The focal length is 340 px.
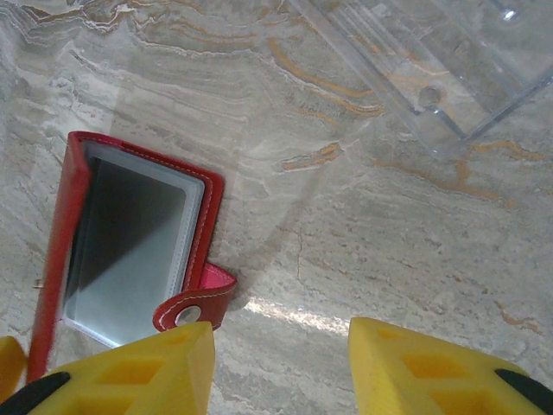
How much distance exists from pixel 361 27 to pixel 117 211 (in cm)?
13.4

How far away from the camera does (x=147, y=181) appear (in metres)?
0.155

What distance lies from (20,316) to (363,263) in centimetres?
21.6

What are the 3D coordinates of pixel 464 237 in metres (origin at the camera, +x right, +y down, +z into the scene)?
(0.064, 0.010, 0.115)

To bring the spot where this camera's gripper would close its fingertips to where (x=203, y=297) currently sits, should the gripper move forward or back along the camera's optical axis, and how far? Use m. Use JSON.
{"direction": "forward", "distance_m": 0.036}

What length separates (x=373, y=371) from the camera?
0.072 m

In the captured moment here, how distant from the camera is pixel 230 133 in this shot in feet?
0.470

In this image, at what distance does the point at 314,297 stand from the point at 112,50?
14.9cm

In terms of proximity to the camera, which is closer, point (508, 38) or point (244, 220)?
point (508, 38)

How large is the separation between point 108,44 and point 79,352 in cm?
16.9

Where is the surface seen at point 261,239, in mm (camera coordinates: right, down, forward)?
(-7, 13, 143)

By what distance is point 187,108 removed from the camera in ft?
0.490

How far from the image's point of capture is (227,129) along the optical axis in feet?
0.470

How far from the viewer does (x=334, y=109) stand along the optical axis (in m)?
0.126

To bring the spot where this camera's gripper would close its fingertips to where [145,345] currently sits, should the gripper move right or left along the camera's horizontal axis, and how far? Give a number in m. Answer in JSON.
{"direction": "left", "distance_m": 0.031}

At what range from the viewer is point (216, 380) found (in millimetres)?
160

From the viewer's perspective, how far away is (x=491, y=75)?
10.7 cm

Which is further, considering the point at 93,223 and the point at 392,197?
the point at 93,223

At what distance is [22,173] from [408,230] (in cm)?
21.2

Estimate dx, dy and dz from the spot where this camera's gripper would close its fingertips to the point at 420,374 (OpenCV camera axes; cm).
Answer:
(3.0, 0.1, -2.0)

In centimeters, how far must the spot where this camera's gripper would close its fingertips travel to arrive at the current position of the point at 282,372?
6.4

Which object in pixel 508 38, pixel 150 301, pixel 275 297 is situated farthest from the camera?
pixel 150 301

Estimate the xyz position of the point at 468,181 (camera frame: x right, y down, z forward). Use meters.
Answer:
(0.064, -0.009, 0.113)

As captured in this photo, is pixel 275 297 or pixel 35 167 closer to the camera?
pixel 275 297

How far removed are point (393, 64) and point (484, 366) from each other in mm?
96

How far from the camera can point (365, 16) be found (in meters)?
0.119

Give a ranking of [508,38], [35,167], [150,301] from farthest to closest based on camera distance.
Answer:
[35,167]
[150,301]
[508,38]
